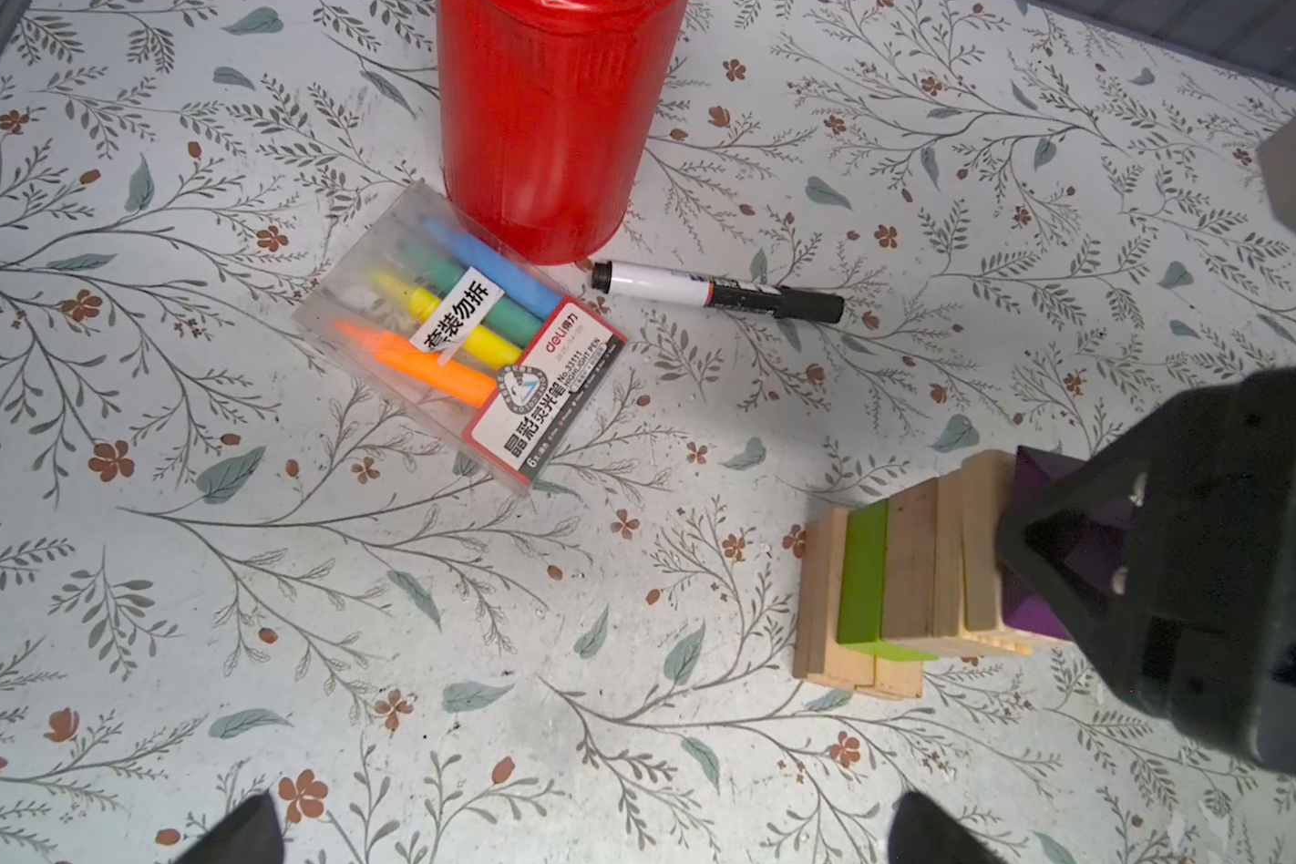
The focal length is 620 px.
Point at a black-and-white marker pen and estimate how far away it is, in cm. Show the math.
Pixel: (622, 280)
Opposite edges: (591, 275), (843, 308)
Size in pixels = sqrt((843 - 591)**2 + (308 - 275)**2) = 254 px
Real size ~ 14.6 cm
Depth = focal length * real size / size in pixels = 620 * 14.6 / 254 = 35.6 cm
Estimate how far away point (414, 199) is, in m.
0.318
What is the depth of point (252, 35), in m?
0.351
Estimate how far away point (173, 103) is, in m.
0.332
